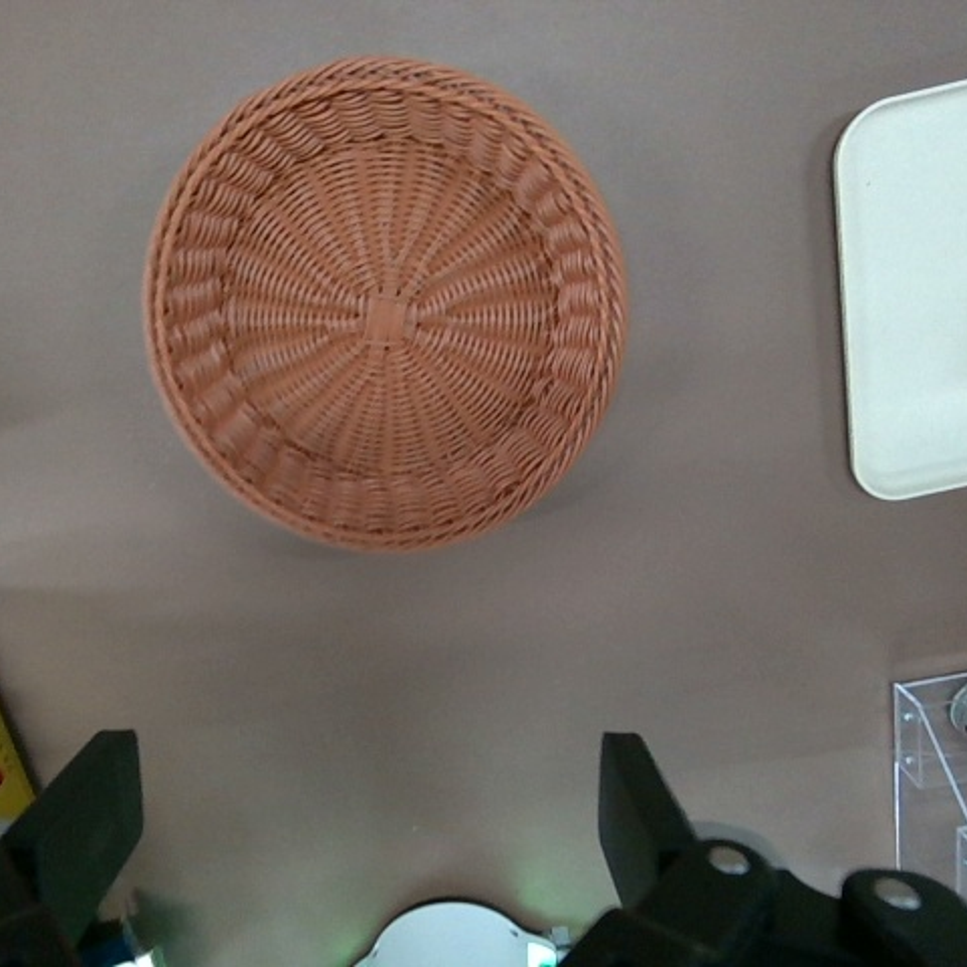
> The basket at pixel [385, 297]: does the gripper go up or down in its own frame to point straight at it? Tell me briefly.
Move up.
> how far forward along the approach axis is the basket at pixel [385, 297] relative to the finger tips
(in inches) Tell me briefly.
Something like 14.6 in.
